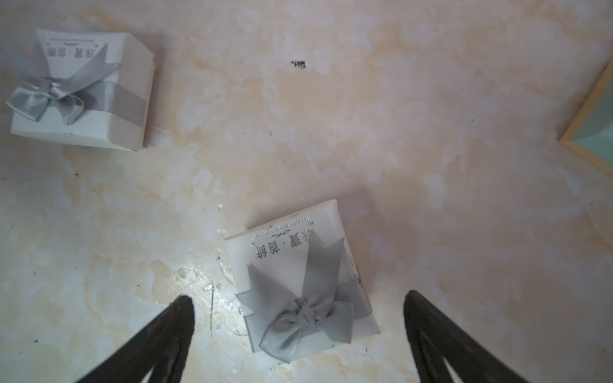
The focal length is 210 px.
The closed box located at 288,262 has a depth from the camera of 13.1 centimeters.
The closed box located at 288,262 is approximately 7.2 centimeters in width.
